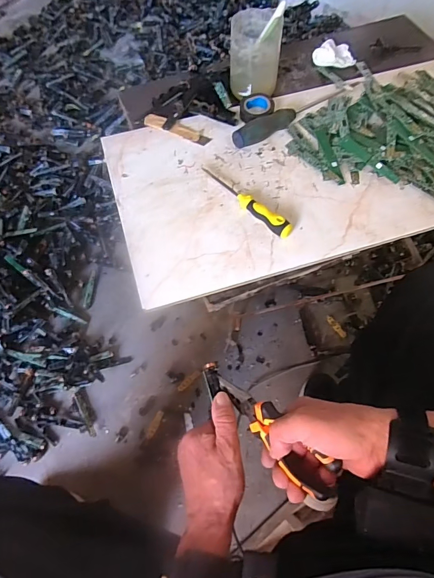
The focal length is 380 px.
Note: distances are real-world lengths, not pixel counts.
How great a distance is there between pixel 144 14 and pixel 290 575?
1.53 m

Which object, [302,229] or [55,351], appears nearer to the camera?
[302,229]

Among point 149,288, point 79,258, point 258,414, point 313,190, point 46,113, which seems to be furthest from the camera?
point 46,113

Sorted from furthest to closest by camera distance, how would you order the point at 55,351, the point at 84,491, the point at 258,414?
the point at 55,351 > the point at 84,491 > the point at 258,414

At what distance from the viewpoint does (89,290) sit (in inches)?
36.48

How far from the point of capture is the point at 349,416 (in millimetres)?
305

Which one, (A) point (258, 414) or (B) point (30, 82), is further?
(B) point (30, 82)

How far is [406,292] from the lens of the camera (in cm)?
46.1

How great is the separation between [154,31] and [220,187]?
104.5 centimetres

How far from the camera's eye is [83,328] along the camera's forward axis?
0.89 metres

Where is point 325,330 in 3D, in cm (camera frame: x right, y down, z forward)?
(25.0, 9.6, 87.6)

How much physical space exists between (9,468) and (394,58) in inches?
40.69

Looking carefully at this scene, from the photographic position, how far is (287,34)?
4.104 feet

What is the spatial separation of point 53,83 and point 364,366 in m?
1.24

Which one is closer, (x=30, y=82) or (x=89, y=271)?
(x=89, y=271)

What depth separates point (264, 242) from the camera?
0.48 meters

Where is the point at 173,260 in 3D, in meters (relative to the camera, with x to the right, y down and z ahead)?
(-0.052, -0.034, 0.462)

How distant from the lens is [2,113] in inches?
44.67

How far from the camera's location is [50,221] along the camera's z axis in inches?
37.85

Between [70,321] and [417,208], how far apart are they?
2.432ft

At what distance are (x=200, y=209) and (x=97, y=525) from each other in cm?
37.3

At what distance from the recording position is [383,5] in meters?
1.11

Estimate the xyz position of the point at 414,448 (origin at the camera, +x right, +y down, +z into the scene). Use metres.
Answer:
(0.143, 0.116, 0.275)
